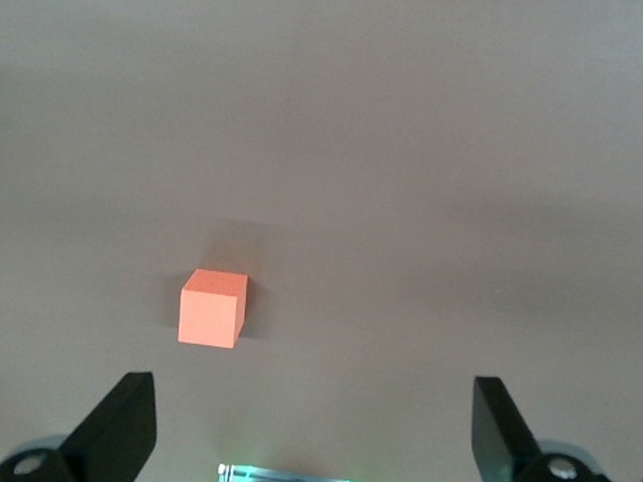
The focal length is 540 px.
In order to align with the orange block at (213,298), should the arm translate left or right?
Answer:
Left
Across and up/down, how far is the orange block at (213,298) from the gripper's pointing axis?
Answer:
135 millimetres left and 103 millimetres down
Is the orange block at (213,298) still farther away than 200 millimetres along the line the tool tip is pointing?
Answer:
Yes
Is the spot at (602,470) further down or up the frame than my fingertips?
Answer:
Down
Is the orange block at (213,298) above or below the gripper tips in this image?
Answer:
Above
